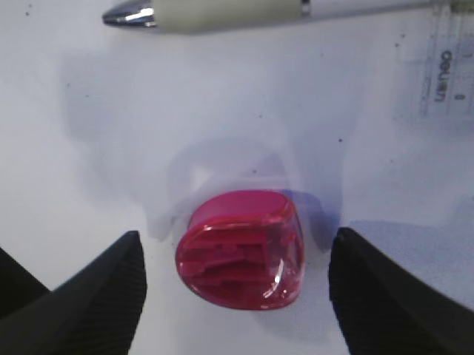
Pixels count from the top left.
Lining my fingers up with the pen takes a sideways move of 3 mm to the left.
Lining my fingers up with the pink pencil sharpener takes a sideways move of 2 mm to the right.
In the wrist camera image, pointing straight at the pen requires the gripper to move up.
